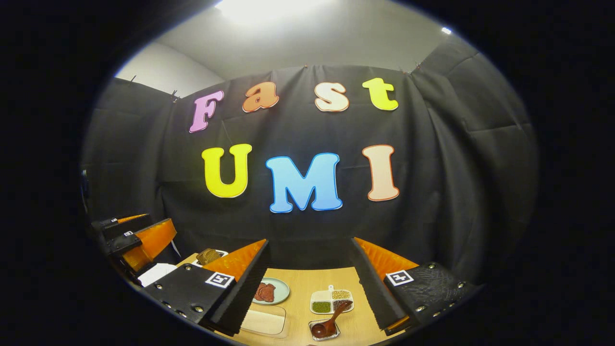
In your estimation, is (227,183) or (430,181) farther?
(227,183)

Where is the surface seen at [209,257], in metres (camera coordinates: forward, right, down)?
(0.482, -0.437, 0.408)

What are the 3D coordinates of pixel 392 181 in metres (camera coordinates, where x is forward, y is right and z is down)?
(0.708, 0.428, 0.034)

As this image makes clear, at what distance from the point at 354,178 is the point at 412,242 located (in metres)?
0.54

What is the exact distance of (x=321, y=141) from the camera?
767mm

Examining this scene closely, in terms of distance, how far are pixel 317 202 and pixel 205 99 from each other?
1.01 m

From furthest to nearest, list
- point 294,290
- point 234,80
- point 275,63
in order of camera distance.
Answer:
1. point 275,63
2. point 234,80
3. point 294,290

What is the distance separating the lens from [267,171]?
77.4 centimetres

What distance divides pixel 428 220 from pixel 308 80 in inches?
46.41

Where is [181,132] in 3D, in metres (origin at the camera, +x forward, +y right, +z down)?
(0.666, -0.772, -0.299)

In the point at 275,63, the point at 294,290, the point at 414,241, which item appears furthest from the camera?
the point at 275,63

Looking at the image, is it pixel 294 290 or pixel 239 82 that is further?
pixel 239 82

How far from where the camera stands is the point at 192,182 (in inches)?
29.12

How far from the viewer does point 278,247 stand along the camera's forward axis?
0.75m

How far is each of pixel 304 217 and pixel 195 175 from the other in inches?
26.80

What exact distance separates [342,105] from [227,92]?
74.3 cm

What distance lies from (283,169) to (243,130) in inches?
13.79

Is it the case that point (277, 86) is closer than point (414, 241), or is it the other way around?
point (414, 241)

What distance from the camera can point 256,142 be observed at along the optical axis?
78.6 centimetres

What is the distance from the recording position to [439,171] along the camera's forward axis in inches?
23.72

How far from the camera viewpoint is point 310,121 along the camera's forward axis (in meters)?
0.78

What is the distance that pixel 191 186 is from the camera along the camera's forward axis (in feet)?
2.42

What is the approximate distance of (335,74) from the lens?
82.3 cm
